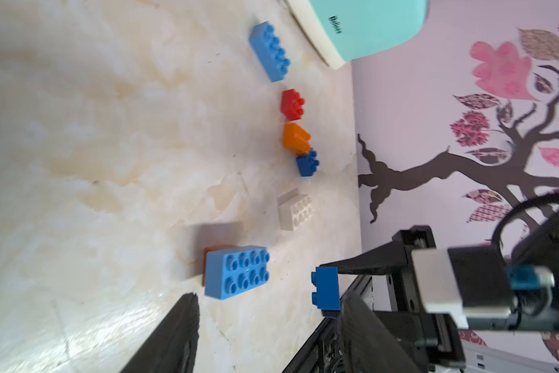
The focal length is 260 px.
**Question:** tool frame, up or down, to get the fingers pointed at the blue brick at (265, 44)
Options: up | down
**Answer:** up

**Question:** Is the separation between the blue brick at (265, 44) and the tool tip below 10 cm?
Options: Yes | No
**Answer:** No

